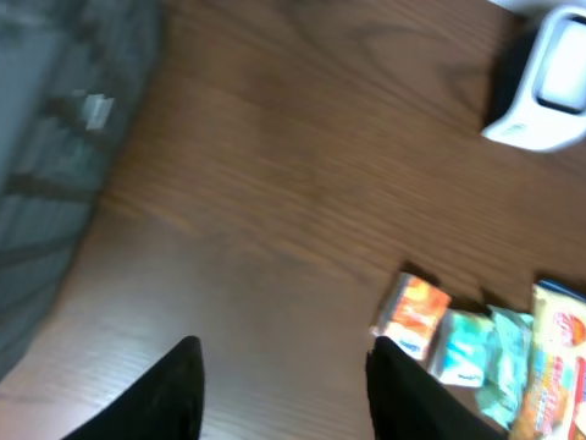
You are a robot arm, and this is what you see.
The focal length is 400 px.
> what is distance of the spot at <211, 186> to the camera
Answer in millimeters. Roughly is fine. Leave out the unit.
388
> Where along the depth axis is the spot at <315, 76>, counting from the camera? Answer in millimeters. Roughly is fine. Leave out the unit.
411
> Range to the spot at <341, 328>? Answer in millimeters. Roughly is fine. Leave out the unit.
412
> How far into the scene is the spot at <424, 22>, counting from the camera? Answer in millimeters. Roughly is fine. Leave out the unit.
439
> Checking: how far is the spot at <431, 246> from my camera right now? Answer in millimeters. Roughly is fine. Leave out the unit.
434
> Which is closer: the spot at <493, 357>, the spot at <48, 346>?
spot at <48, 346>
